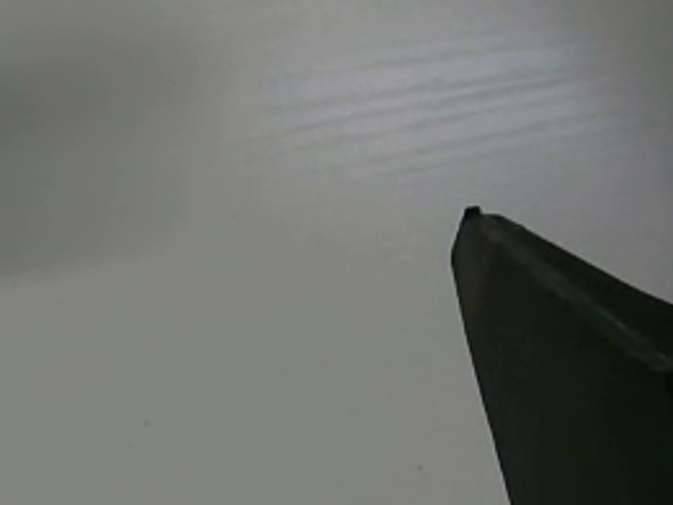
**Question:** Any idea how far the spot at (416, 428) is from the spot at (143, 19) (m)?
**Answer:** 0.145

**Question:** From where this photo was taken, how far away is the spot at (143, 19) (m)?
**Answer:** 0.213

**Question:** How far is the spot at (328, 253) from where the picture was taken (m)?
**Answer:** 0.259

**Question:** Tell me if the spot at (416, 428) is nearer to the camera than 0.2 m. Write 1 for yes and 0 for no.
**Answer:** 0

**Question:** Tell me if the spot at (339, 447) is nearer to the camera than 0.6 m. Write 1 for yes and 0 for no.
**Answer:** 1

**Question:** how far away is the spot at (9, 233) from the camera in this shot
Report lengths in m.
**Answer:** 0.228

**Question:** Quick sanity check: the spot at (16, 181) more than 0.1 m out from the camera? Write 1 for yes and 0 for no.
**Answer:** 1

